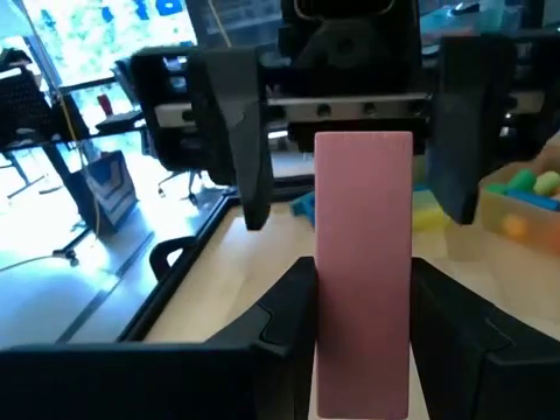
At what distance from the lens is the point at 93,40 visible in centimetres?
346.7

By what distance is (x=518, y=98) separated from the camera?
0.155m

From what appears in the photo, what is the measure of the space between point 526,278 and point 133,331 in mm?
476

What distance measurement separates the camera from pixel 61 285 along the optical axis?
7.836 ft

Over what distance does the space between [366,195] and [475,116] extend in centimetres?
5.6

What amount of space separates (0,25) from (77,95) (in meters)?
0.705

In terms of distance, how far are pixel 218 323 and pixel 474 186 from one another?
0.421 metres

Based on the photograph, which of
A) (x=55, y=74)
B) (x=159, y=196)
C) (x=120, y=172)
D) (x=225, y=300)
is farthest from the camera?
(x=55, y=74)

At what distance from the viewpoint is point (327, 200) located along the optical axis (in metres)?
0.091

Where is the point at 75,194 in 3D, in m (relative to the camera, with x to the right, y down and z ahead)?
(-1.407, -0.108, 2.745)

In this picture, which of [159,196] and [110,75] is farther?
[110,75]

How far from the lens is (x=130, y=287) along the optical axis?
7.279 feet

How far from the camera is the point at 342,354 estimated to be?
0.091 metres

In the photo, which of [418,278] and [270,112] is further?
[270,112]

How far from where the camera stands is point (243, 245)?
621 millimetres

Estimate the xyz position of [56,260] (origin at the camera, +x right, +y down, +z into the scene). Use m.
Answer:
(-1.500, 0.344, 2.685)

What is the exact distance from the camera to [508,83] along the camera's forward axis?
13.5 cm

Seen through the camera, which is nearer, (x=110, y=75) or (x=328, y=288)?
(x=328, y=288)

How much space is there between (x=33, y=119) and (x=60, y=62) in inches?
70.76

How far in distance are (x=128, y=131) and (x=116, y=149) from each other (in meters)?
1.020

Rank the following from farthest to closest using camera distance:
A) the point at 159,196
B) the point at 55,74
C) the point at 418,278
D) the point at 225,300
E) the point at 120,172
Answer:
1. the point at 55,74
2. the point at 159,196
3. the point at 120,172
4. the point at 225,300
5. the point at 418,278

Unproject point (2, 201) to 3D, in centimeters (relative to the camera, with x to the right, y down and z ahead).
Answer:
(-260.5, -8.1, 380.6)

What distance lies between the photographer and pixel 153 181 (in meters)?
3.388
